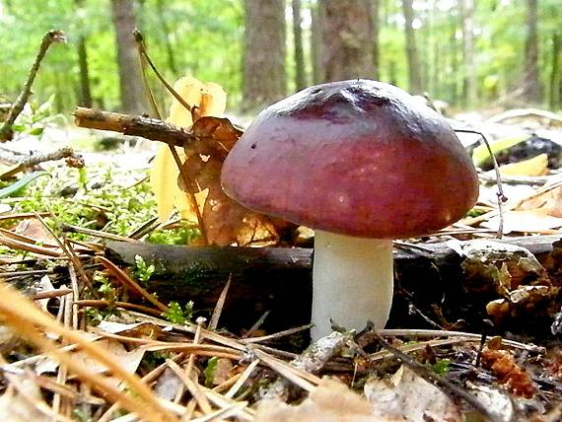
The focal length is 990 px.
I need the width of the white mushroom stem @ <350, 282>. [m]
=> About 0.022 m
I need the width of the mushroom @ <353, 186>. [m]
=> About 0.063 m
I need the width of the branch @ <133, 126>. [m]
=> About 0.006 m
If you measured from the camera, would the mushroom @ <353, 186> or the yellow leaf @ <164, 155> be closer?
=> The mushroom
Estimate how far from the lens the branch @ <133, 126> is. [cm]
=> About 28.3 cm
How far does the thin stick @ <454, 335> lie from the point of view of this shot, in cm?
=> About 28.0 cm
